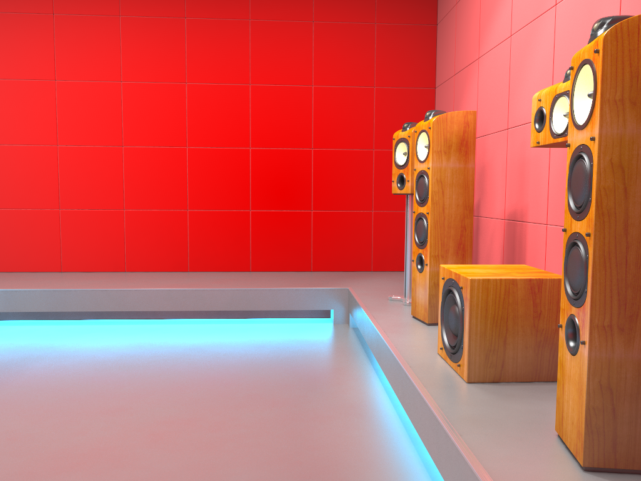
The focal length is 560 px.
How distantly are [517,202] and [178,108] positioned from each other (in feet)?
8.98

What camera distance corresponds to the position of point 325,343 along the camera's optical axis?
10.9 feet

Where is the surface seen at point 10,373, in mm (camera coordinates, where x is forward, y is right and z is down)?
(2717, -1515, 651)

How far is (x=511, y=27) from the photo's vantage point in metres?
3.01

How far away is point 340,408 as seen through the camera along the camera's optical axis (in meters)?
2.30

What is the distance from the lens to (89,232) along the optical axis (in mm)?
4422

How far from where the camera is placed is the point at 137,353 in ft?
10.1

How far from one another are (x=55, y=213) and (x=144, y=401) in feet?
8.49

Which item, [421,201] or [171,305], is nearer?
[421,201]

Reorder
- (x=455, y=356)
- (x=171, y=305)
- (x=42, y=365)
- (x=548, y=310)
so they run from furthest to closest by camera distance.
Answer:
(x=171, y=305)
(x=42, y=365)
(x=455, y=356)
(x=548, y=310)

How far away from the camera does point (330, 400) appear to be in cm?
239

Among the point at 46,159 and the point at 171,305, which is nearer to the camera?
the point at 171,305

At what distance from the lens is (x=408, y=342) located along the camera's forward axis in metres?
2.39

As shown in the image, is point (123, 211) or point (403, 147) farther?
point (123, 211)

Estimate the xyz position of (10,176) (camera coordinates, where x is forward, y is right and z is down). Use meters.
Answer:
(4.34, -2.43, -0.50)

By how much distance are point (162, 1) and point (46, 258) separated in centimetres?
222

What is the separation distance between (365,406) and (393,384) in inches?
7.2

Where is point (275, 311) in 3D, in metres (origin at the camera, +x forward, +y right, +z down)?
(3.97, -0.32, 0.51)

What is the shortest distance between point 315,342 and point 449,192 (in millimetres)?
1246

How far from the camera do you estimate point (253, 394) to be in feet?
8.05

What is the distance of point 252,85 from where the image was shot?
4409 mm

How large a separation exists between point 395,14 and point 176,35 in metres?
1.74

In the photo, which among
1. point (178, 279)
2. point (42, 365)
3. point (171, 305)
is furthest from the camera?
point (178, 279)
